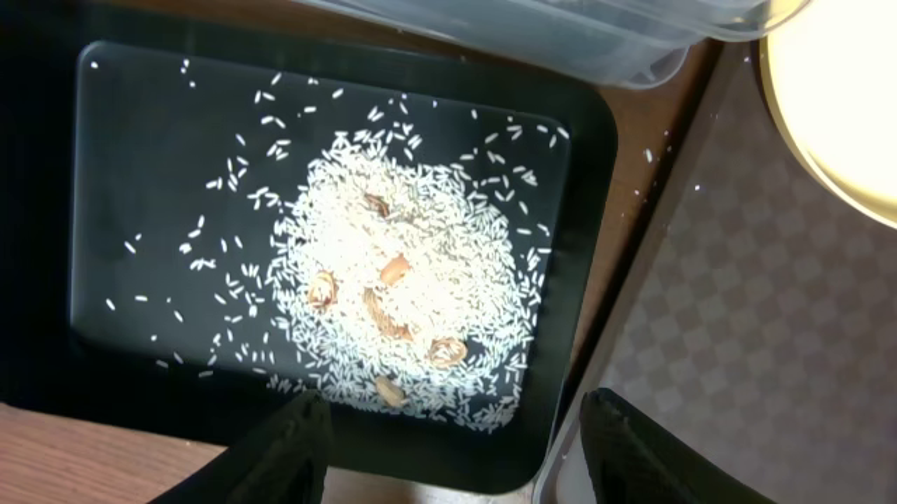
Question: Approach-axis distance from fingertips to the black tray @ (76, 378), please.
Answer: about 0.115 m

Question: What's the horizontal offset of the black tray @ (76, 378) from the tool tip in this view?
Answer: 0.200 m to the left

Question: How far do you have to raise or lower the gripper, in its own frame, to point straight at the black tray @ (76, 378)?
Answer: 0.094 m down

